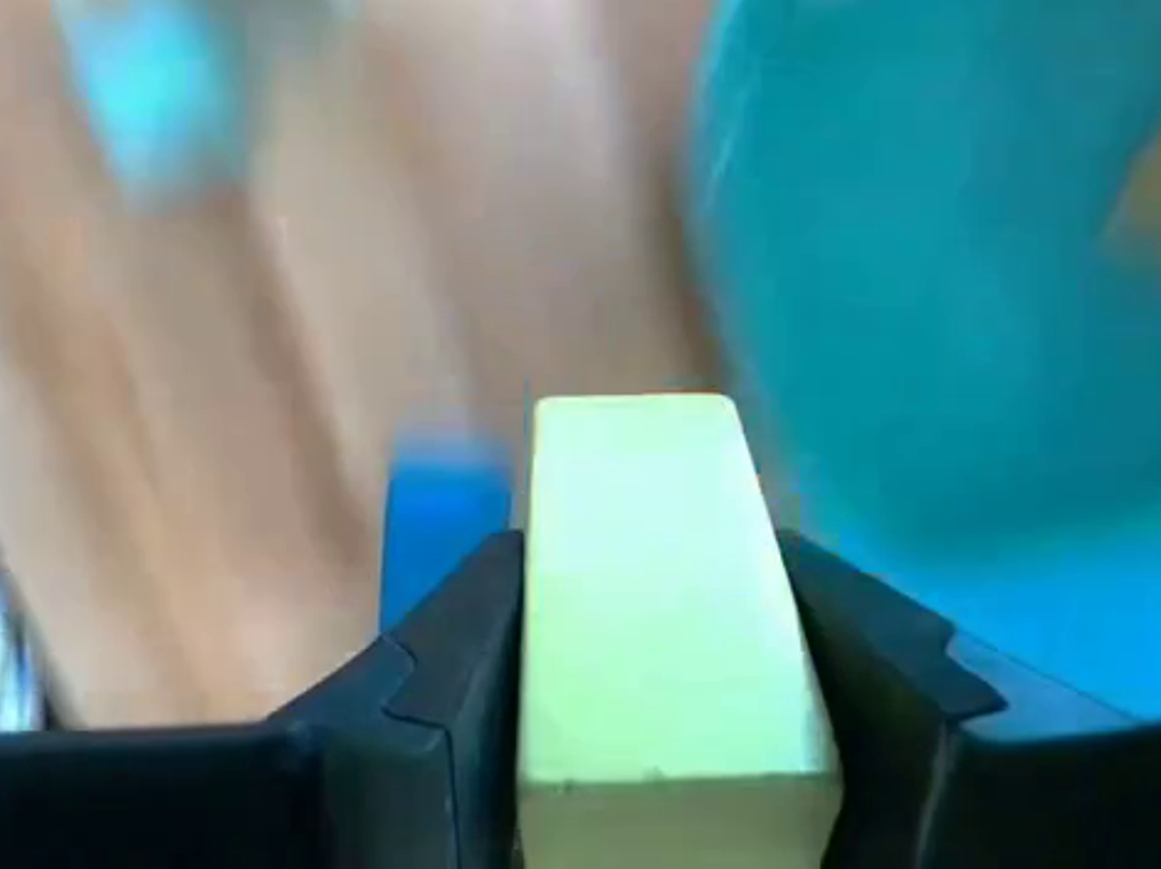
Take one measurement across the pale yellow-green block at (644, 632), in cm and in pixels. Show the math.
Physical size: about 2.8 cm
Edges: (524, 632), (801, 632)
Apparent size = 801 - 524 = 277 px
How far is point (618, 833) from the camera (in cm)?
7.2
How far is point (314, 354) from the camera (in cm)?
20.2
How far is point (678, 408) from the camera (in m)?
0.112
